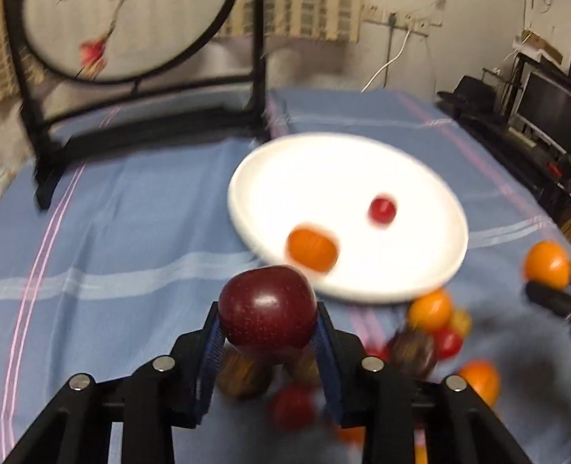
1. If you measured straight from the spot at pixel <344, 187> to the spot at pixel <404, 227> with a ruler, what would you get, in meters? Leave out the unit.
0.088
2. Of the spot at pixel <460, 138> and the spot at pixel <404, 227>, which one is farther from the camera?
spot at pixel <460, 138>
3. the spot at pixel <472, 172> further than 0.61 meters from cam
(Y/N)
N
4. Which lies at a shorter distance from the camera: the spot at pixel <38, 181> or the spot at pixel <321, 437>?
spot at pixel <321, 437>
